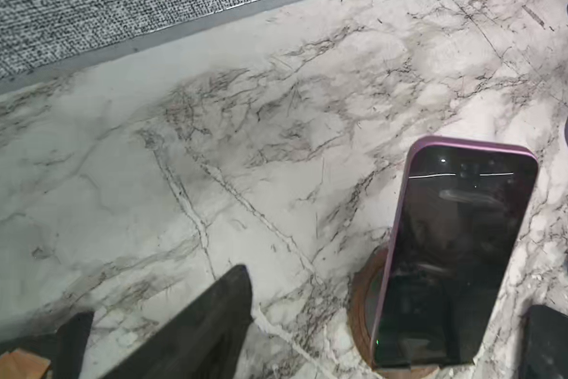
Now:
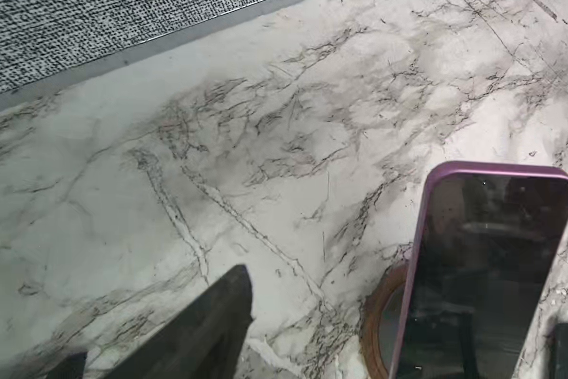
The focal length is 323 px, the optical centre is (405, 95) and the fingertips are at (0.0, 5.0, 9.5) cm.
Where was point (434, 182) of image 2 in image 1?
[413, 157]
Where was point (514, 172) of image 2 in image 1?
[482, 147]
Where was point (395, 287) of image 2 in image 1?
[380, 266]
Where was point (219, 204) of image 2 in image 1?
[220, 183]
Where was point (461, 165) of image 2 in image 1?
[437, 139]
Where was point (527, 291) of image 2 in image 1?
[494, 265]
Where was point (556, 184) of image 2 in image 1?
[521, 160]
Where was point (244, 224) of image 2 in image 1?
[242, 202]
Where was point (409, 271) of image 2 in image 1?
[390, 247]
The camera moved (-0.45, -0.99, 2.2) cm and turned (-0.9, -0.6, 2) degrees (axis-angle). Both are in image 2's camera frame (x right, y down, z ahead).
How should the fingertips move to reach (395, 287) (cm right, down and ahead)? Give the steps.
In image 1: (380, 266)
Lens distortion: small
With the camera's turn undone = (380, 266) rotated by (0.9, 0.6, -2) degrees = (389, 260)
Shift in y = 260 - 287 = -27 px
Pixels from centre = 260 - 95 = 165 px
Depth = (focal length × move down - pixels from centre × move ahead) / shift = (323 × (-0.99) - 165 × 2.2) / (-27) = (-319.77 - 363) / (-27) = -682.77 / (-27) = 25.3 cm
Right of the camera ≈ -0.9 cm
Down from the camera ≈ 14.1 cm
From the fingertips = (right, down, depth) - fingertips = (-0.9, 14.1, 25.3) - (0.0, 5.0, 9.5) = (-0.9, 9.1, 15.8) cm
Would closing now pinch that exact spot? no
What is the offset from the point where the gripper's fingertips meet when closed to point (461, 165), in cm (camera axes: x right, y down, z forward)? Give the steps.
In image 1: (437, 139)
Lens distortion: small
With the camera's turn undone = (437, 139) rotated by (0.9, 0.6, -2) degrees = (442, 133)
Shift in y = 133 - 165 = -32 px
Pixels from centre = 133 - 95 = 38 px
Depth = (focal length × move down - pixels from centre × move ahead) / shift = (323 × (-0.99) - 38 × 2.2) / (-32) = (-319.77 - 83.6) / (-32) = -403.37 / (-32) = 12.6 cm
Right of the camera ≈ 2.2 cm
Down from the camera ≈ 2.5 cm
From the fingertips = (right, down, depth) - fingertips = (2.2, 2.5, 12.6) - (0.0, 5.0, 9.5) = (2.2, -2.5, 3.1) cm
Would closing now pinch that exact spot? no
